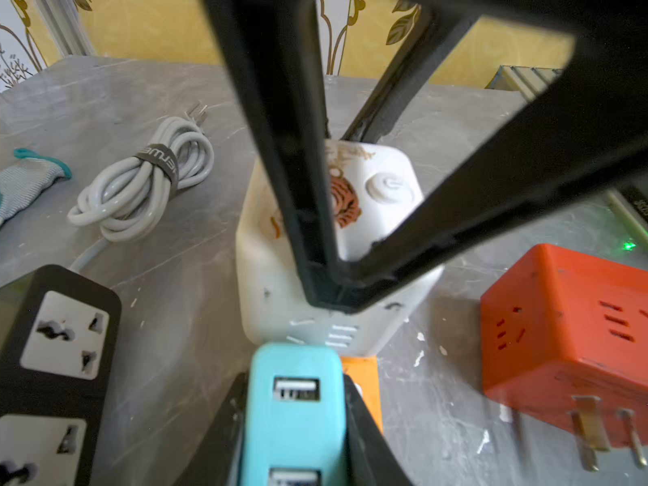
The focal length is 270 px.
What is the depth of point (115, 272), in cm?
19.4
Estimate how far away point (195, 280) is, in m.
0.191
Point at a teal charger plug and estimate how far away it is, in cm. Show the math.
Location: (295, 410)
Edge pixels: (246, 414), (345, 414)
Apparent size = 345 - 246 = 99 px
True size: about 2.6 cm
Depth = focal length * true size / apparent size = 270 * 2.6 / 99 = 7.1 cm
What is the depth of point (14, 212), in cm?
22.6
